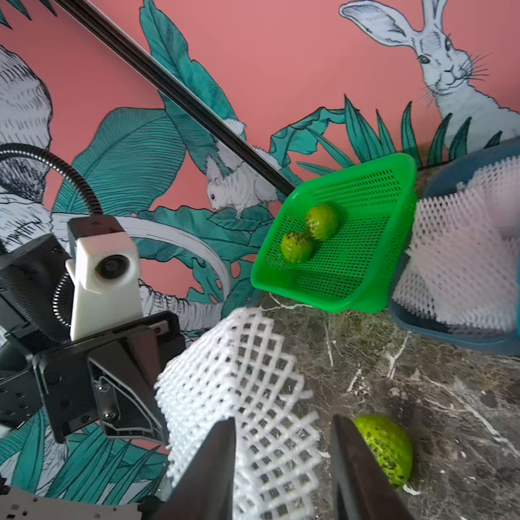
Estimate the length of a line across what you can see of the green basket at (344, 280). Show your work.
Physical size ≈ 26.8 cm
Opposite edges: (313, 306), (358, 165)
Size in the image = √((358 - 313)² + (306 - 165)²) = 148 px
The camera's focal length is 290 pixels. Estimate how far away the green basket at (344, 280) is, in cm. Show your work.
Depth = focal length × physical size / size in the image = 290 × 26.8 / 148 = 52.5 cm
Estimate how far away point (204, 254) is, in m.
0.80
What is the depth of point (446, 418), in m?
0.34
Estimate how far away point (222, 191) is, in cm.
82.0
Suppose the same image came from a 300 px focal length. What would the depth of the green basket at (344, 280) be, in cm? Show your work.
Depth = focal length × physical size / size in the image = 300 × 26.8 / 148 = 54.3 cm
